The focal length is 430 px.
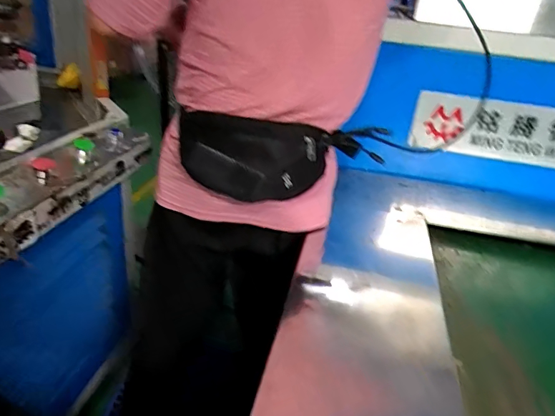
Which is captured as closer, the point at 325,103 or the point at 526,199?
the point at 325,103

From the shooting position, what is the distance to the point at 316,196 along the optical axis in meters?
0.784

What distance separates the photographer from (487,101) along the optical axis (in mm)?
961

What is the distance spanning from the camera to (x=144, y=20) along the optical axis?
61.1 cm

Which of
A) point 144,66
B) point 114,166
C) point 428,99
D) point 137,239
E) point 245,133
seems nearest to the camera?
point 245,133

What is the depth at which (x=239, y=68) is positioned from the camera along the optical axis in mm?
640

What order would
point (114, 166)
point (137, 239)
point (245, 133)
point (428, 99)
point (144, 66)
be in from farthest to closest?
point (144, 66)
point (137, 239)
point (428, 99)
point (114, 166)
point (245, 133)

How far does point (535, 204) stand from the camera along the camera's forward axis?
3.505 ft

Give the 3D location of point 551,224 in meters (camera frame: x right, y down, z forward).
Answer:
(0.681, 0.040, 1.069)

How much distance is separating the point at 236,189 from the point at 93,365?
68.3cm

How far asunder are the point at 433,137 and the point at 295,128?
0.482 meters

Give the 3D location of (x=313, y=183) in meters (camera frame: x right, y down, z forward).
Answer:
(0.064, -0.044, 0.763)

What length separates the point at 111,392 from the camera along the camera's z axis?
3.875 feet

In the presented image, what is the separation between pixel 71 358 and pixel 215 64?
2.674ft

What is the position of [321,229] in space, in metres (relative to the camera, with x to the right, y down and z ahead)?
(0.086, 0.041, 0.837)

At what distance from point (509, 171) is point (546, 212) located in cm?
14.3

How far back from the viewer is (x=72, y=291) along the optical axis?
1.046 m

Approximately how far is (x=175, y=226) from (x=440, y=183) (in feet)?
2.211

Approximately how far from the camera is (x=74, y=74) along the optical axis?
1380mm

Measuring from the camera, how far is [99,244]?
1.041 m

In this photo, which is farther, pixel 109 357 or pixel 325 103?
pixel 109 357

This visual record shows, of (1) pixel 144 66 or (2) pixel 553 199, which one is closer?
(2) pixel 553 199

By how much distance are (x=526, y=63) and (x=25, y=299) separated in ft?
3.689
